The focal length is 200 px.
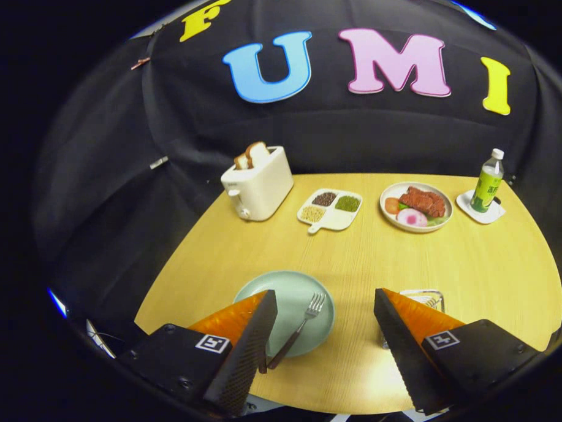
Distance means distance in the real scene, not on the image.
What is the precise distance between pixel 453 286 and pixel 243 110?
0.903 meters

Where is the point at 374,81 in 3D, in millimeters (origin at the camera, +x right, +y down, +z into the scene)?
(263, -481, 461)

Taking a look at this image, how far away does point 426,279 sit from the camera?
11.35 inches

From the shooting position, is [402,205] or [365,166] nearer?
[402,205]

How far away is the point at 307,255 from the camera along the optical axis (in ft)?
1.451

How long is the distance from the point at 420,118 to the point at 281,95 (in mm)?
491

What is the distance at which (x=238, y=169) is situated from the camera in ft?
1.923

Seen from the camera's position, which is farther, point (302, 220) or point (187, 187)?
point (187, 187)

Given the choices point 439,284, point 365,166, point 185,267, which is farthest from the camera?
point 365,166

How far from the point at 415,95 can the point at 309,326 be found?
778mm

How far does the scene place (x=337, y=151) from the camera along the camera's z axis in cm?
69.3

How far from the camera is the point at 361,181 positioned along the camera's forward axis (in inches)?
25.93

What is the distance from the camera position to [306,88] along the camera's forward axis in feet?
1.833

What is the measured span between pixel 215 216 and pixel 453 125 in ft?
3.050

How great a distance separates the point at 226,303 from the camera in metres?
0.386

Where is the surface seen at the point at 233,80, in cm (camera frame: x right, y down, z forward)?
(-22.0, -56.7, 60.1)

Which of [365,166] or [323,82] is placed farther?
[365,166]

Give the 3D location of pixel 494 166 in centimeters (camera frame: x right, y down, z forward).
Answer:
(46.4, -12.6, 24.4)

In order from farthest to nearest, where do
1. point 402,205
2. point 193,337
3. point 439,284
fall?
point 402,205
point 439,284
point 193,337

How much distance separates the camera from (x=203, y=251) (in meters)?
0.556

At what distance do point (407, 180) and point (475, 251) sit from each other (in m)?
0.385

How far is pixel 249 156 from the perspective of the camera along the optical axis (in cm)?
56.7

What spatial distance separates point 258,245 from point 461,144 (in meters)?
0.795
